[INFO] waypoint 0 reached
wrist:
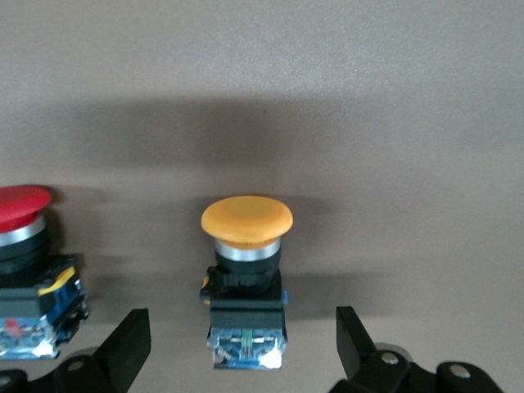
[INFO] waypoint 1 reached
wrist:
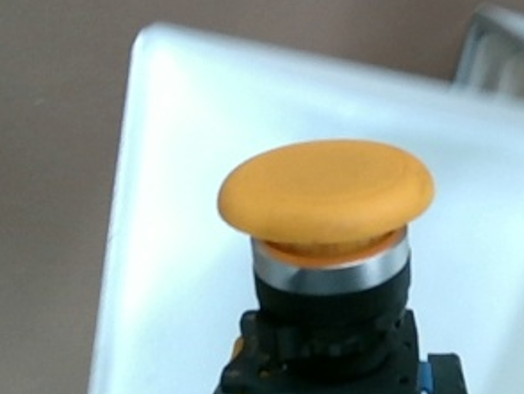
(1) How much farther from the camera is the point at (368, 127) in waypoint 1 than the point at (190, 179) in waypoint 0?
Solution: 8.0 centimeters.
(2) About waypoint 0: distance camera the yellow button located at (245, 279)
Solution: 13.7 centimeters.
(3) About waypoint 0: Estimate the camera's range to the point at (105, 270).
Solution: 16.5 centimeters.
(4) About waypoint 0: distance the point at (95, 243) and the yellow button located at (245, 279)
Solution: 8.2 centimeters.
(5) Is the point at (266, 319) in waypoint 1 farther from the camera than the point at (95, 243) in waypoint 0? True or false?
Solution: False.
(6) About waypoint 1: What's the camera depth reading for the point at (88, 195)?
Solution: 53.0 centimeters.
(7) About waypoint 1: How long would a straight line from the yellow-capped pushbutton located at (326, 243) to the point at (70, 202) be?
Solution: 44.2 centimeters.
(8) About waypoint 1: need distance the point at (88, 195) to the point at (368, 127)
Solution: 34.0 centimeters.
